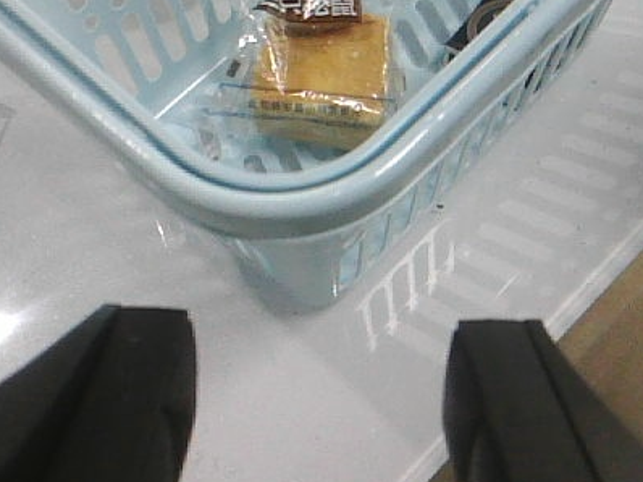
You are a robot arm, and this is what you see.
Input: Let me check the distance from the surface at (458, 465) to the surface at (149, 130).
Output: 7.1 inches
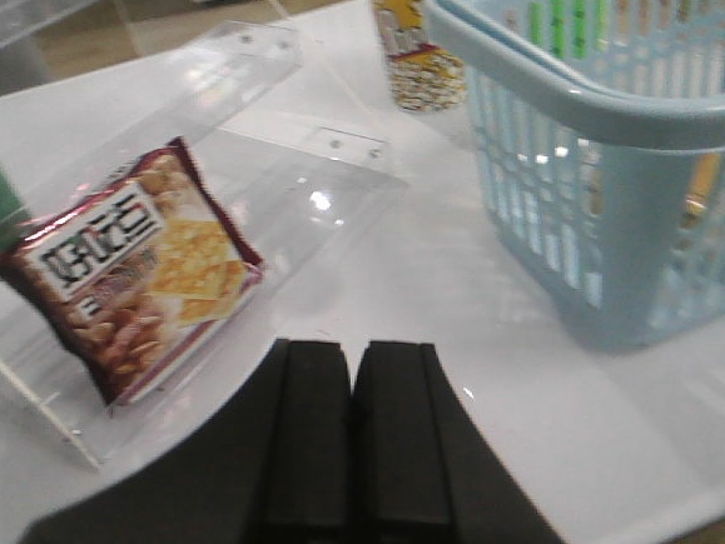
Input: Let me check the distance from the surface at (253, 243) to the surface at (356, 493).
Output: 18.1 inches
